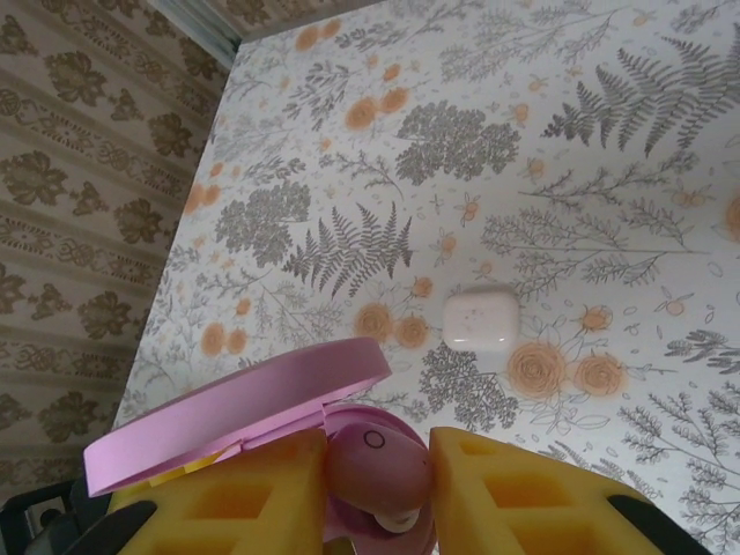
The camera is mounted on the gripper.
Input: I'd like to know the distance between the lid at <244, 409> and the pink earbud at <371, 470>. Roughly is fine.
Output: 1 in
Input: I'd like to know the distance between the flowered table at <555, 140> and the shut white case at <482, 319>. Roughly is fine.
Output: 6 in
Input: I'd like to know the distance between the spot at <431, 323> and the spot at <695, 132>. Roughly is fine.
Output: 9 in
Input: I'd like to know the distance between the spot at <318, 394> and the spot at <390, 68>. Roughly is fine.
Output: 19 in
